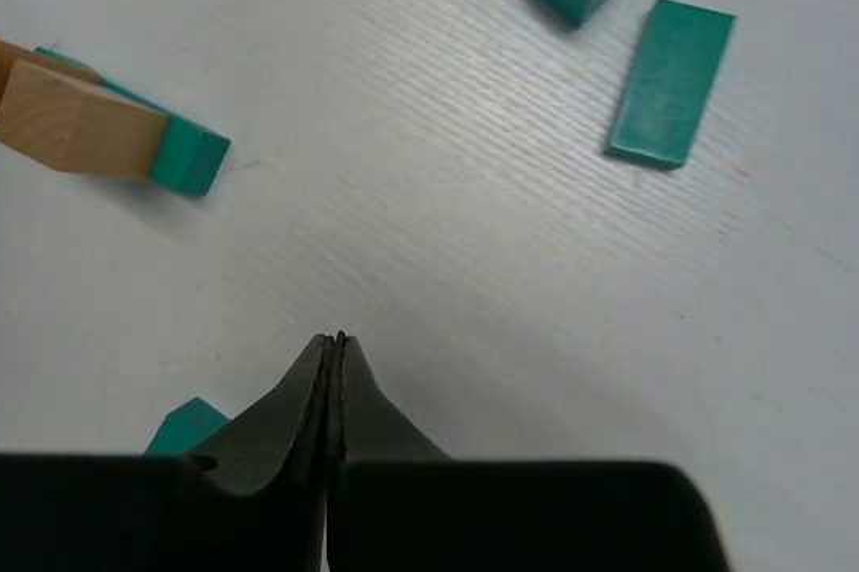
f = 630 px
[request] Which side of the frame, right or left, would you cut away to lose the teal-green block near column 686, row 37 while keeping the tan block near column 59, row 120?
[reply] right
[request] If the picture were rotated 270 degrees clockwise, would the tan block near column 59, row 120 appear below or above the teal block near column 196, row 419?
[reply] below
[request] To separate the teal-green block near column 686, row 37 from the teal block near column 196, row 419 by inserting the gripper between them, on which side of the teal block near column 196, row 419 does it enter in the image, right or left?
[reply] right
